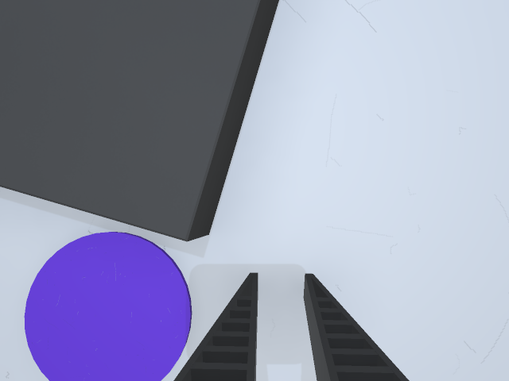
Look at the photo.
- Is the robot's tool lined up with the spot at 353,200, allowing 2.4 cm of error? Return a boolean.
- False
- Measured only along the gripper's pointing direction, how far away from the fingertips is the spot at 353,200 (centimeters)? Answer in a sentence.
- The along-axis distance from the fingertips to the spot at 353,200 works out to 2.1 cm.
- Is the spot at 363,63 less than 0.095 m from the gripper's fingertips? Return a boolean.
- False
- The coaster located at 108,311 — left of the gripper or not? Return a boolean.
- True
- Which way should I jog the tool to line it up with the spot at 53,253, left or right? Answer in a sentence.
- Aligning the TCP with the spot at 53,253 requires a shift to the left.
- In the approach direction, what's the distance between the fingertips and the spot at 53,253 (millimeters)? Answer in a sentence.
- Along the tool axis, the spot at 53,253 sits beyond the tool tip by 7 mm.
